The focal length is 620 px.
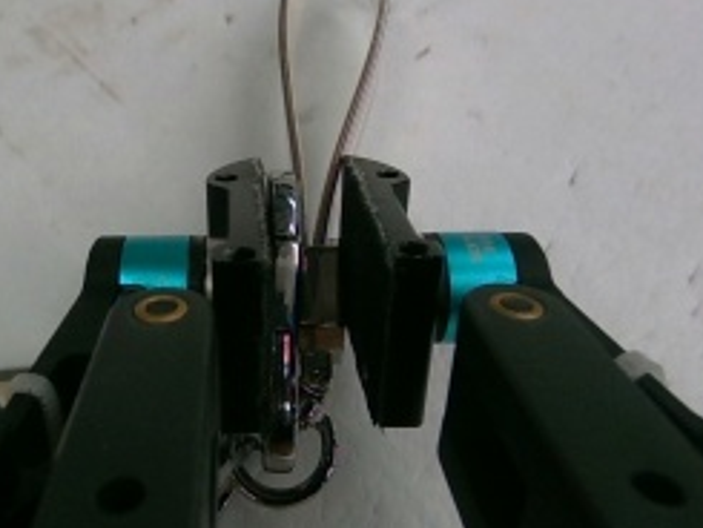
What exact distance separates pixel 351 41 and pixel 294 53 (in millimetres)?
14

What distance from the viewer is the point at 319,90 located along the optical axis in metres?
0.134

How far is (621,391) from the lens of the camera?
67mm

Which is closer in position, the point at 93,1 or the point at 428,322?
the point at 428,322

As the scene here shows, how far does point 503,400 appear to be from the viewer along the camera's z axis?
6.9 cm

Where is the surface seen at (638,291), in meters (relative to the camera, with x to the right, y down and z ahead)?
(0.053, 0.005, 0.127)

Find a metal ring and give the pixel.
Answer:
(285, 454)

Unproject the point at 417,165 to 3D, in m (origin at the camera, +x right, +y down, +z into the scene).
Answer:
(0.013, -0.020, 0.130)

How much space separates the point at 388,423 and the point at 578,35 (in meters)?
0.108

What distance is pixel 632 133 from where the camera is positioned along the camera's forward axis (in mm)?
143

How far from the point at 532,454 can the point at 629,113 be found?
10.6 centimetres

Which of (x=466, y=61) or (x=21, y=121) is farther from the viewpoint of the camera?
(x=466, y=61)

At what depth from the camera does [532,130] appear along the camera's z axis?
5.47 inches

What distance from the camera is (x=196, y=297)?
0.250 feet

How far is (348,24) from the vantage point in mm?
143

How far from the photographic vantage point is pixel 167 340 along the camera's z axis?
68 mm

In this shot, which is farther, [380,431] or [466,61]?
[466,61]

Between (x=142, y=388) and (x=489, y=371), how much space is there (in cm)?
3.8
